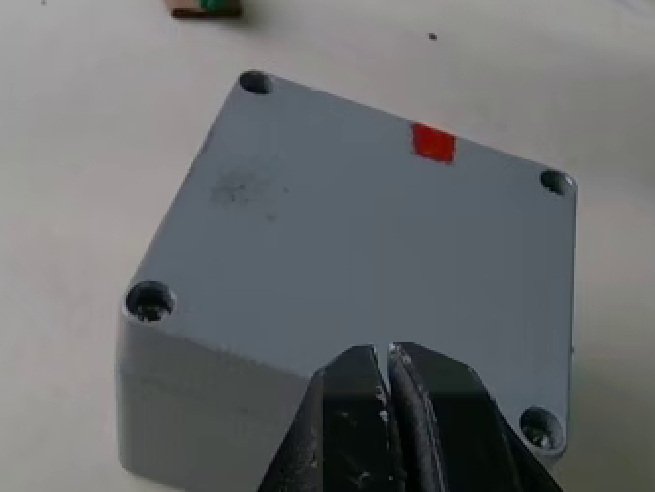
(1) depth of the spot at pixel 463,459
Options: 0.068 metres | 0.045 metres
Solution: 0.068 metres
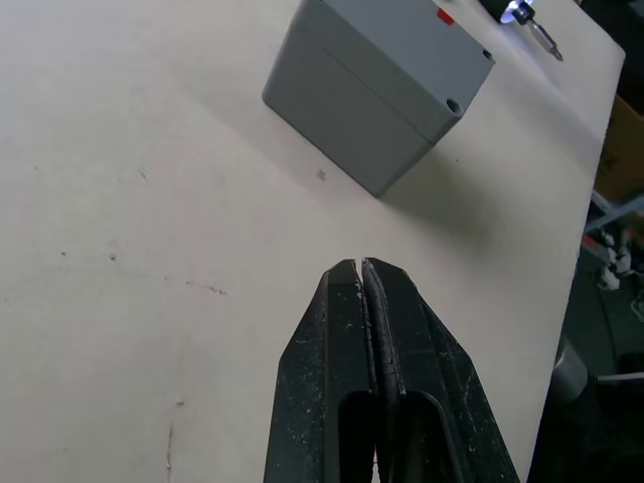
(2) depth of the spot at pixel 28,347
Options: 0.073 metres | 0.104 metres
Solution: 0.104 metres
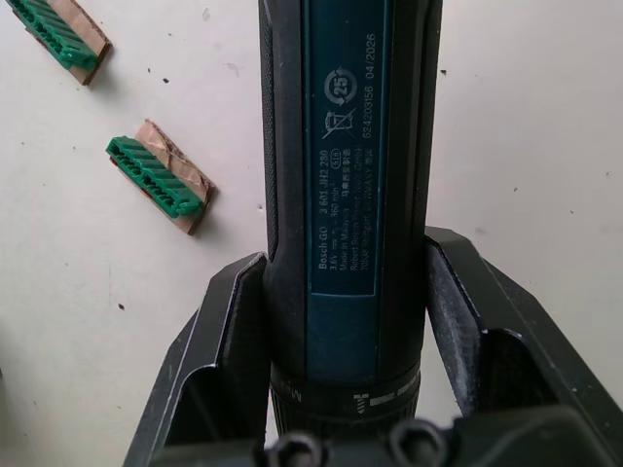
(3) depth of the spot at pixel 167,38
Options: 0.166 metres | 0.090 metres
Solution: 0.166 metres
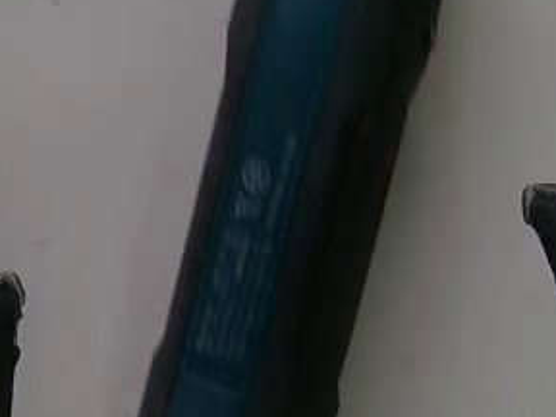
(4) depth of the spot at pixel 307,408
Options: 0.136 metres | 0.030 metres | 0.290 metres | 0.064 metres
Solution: 0.136 metres
